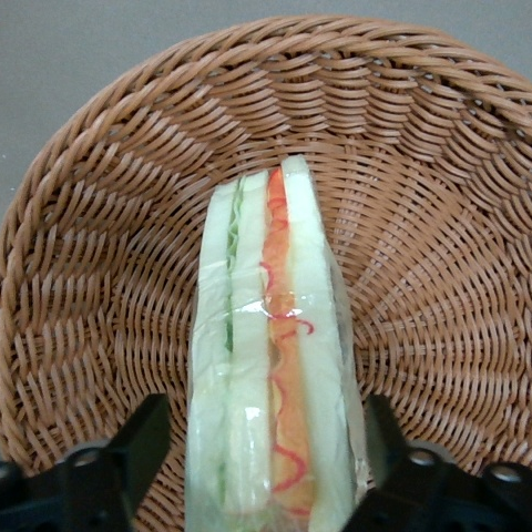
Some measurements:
Up or down in image to aim the gripper at the sandwich located at <273, 333> - up
lateral move to align with the sandwich located at <273, 333> - right 0.3 centimetres
